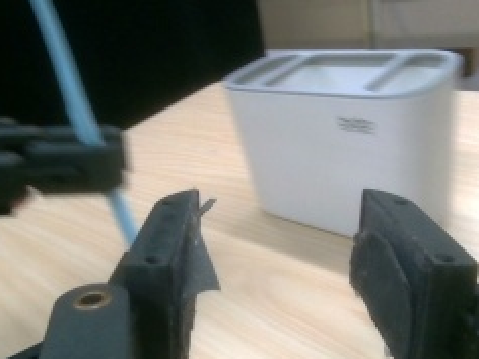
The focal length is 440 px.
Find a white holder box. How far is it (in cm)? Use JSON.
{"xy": [344, 112], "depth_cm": 25.2}
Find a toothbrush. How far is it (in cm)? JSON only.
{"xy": [84, 122], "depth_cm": 19.9}
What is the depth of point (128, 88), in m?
1.032
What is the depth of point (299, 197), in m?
0.321
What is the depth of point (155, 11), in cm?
107.1
